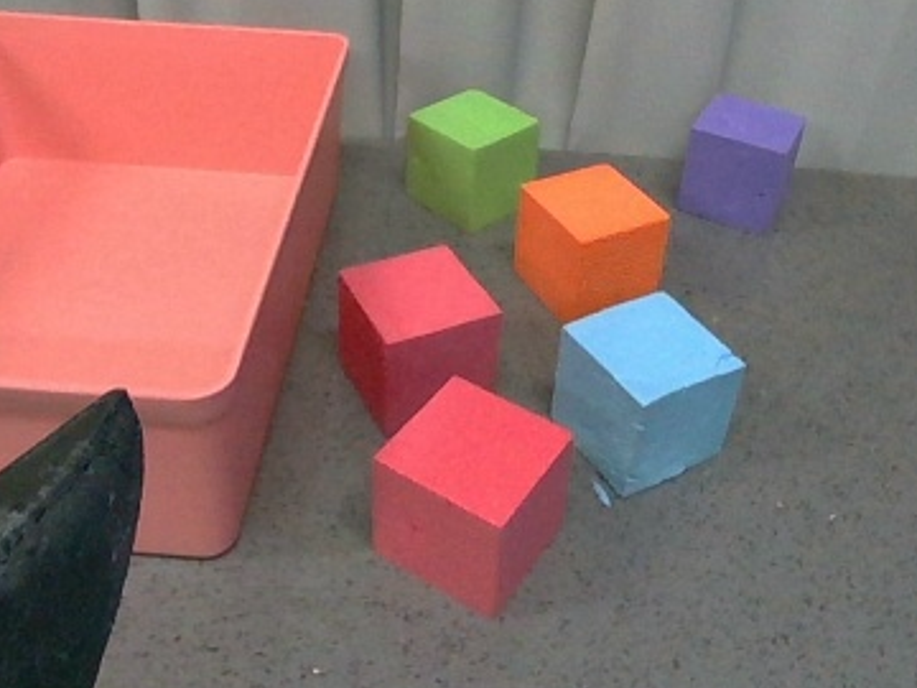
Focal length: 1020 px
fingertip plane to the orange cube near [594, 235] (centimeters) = 38.5
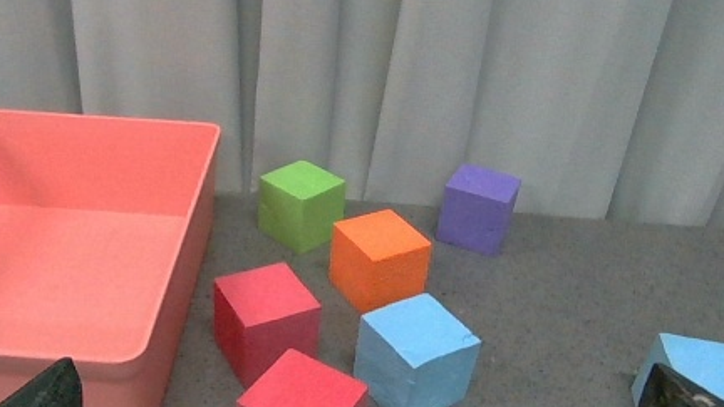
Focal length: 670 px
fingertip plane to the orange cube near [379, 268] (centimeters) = 38.5
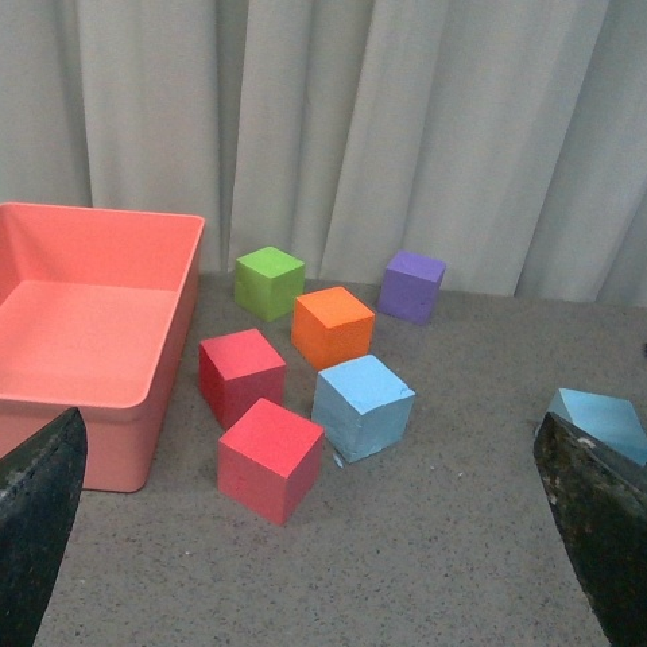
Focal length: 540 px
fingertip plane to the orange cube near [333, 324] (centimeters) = 38.7
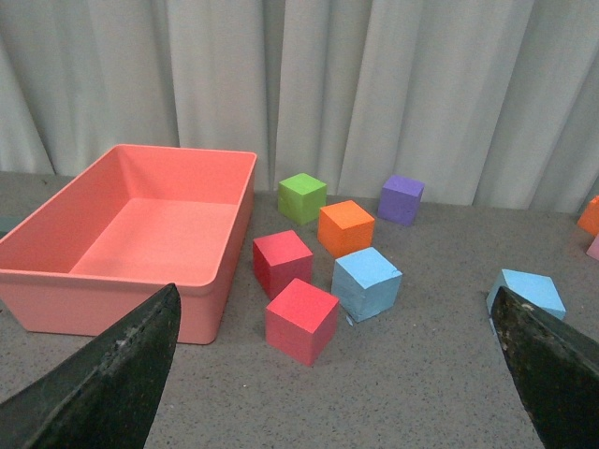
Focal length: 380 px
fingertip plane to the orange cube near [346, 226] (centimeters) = 38.5
